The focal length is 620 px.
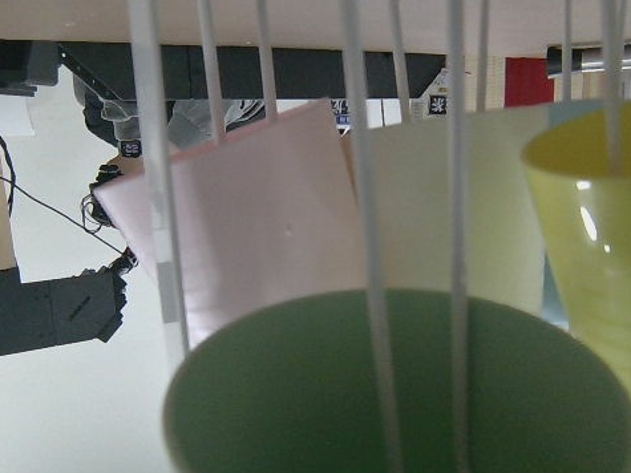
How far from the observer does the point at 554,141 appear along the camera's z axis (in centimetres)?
16.4

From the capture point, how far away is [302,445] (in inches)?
6.26

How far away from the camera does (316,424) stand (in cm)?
16.1

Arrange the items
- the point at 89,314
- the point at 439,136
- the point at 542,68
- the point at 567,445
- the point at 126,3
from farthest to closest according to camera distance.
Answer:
the point at 89,314 > the point at 542,68 > the point at 126,3 > the point at 439,136 > the point at 567,445

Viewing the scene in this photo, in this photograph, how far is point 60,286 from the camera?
1.125 metres

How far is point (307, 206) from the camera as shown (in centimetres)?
17.2

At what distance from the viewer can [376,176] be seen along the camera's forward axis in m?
0.184

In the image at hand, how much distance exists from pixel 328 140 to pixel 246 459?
0.086 m

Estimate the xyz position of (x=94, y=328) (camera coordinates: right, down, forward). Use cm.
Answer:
(-41.0, 17.2, 116.1)

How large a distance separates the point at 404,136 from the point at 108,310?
1.085m

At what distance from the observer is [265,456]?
0.496 ft

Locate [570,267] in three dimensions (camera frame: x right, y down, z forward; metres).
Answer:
(0.060, 0.007, 0.142)

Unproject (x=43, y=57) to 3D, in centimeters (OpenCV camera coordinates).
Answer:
(-23.1, -15.1, 53.9)

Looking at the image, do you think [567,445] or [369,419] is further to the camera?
[369,419]

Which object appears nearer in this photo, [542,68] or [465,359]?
[465,359]

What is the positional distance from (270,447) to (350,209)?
0.068 meters

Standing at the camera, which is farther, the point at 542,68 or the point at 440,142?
the point at 542,68

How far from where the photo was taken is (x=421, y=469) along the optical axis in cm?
16.0

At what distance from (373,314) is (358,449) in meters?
0.041

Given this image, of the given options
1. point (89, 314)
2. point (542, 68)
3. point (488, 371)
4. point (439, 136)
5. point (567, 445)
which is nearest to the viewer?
point (567, 445)

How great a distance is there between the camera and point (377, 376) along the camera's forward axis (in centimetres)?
15.6
